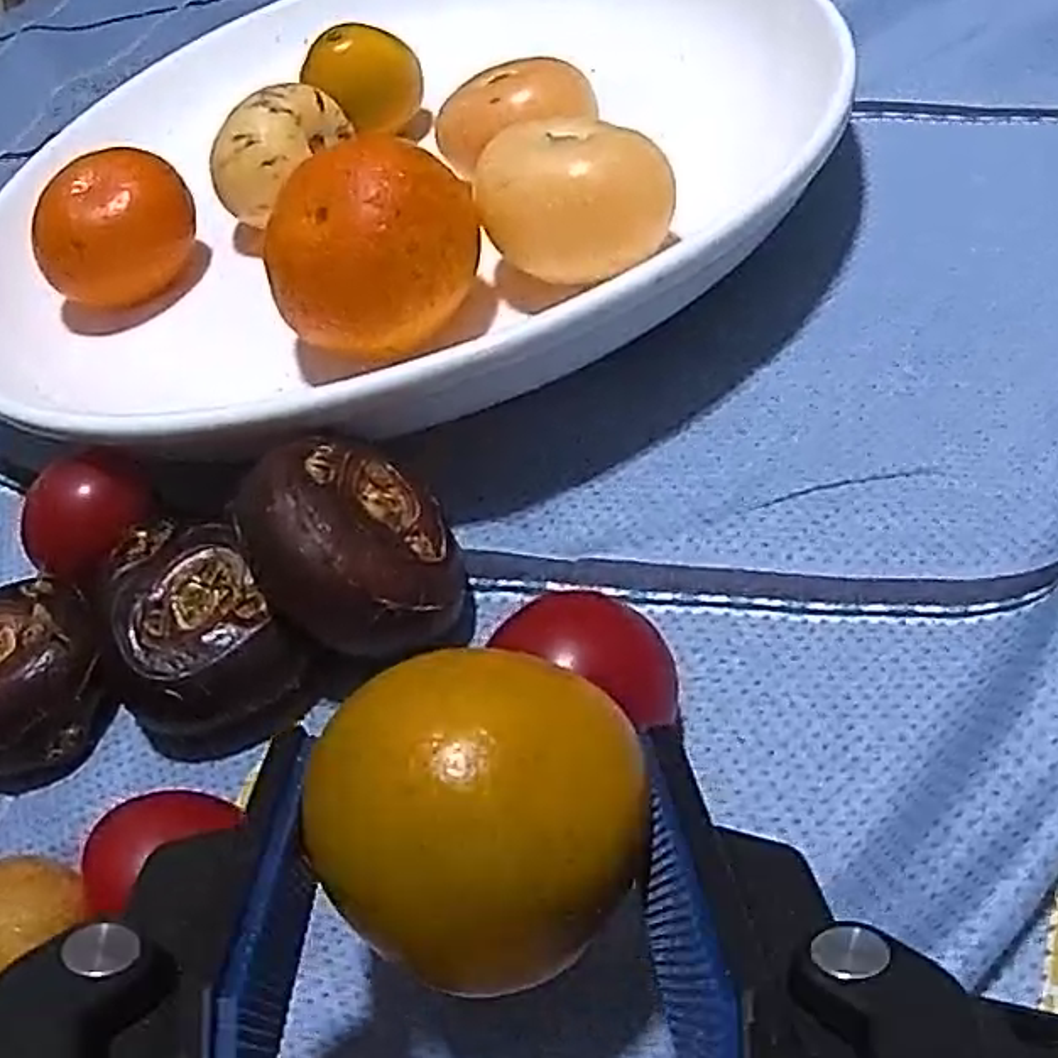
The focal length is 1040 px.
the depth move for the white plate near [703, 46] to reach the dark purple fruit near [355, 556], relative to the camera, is closer
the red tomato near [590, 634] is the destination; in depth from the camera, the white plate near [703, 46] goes closer
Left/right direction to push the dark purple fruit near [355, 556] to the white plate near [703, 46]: right.
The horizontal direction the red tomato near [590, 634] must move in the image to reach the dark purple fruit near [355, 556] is left.
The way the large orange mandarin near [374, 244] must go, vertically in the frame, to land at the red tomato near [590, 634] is down.
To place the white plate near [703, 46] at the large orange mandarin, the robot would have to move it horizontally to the left in the image.
